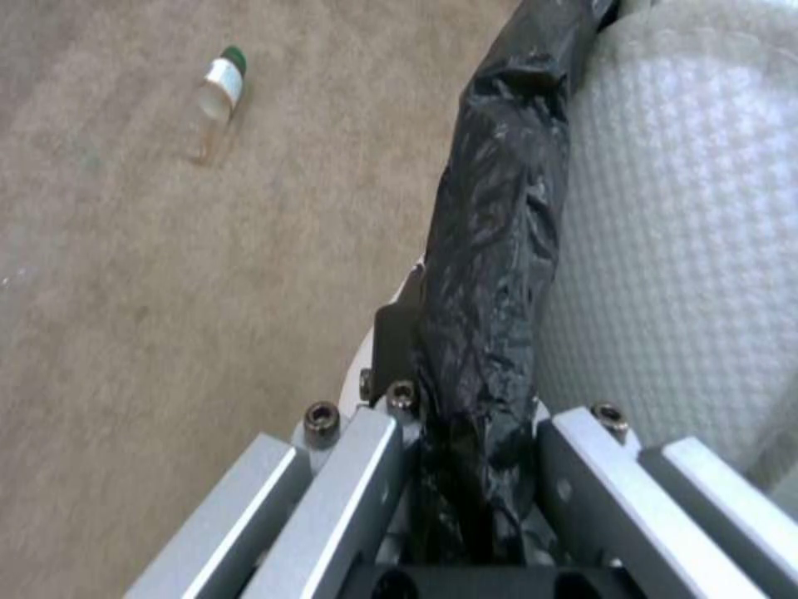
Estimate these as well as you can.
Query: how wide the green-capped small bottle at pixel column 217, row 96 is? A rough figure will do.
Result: 6 centimeters
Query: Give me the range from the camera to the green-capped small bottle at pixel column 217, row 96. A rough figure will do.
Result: 59 centimeters
